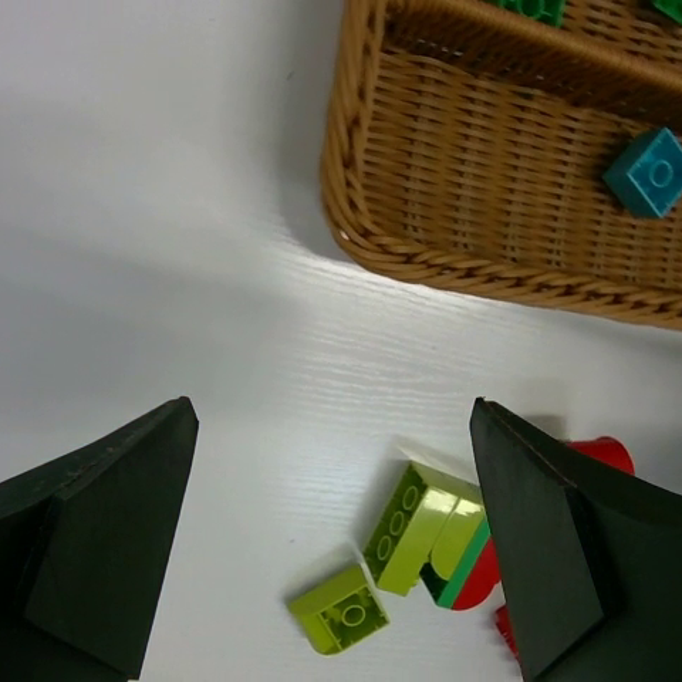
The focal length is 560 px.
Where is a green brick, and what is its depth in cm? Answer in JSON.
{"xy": [340, 611], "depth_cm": 30.5}
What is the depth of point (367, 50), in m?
0.21
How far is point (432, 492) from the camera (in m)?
0.29
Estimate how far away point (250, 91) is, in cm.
25.4
